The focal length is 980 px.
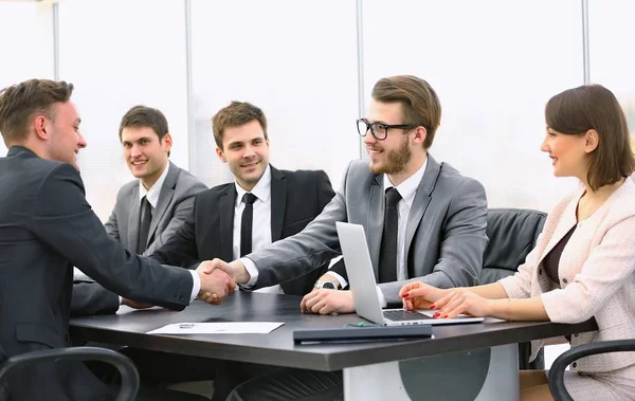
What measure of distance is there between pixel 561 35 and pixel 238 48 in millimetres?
3051

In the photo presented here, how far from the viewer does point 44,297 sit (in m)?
2.95

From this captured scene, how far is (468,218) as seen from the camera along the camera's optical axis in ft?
12.0

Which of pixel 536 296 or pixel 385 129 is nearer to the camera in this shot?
pixel 536 296

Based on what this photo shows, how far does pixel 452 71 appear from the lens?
249 inches

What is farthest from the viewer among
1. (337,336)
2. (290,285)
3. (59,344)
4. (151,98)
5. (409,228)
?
(151,98)

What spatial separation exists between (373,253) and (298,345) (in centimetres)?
134

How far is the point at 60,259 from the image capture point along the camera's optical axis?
3.03 metres

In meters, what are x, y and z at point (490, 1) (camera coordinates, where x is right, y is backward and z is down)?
(1.08, -6.07, -1.24)

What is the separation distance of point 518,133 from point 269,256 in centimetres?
263

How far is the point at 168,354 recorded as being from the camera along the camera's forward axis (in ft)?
13.1

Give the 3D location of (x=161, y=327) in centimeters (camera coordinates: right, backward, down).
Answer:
(-48, -301, 39)

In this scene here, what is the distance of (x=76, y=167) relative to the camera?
10.5ft

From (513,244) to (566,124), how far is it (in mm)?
1076

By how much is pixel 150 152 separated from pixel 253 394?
8.13ft

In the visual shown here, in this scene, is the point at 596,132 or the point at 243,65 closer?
the point at 596,132

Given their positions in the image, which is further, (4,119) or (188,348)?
(4,119)

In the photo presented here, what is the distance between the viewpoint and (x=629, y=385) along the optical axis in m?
2.87

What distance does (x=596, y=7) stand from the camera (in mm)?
5527

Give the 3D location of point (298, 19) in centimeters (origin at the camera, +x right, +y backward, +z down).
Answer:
(-14, -739, -137)

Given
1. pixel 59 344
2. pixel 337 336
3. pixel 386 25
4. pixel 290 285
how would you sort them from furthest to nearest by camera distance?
pixel 386 25 > pixel 290 285 > pixel 59 344 > pixel 337 336

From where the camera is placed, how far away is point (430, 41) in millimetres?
6438

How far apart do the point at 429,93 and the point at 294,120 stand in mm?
3711
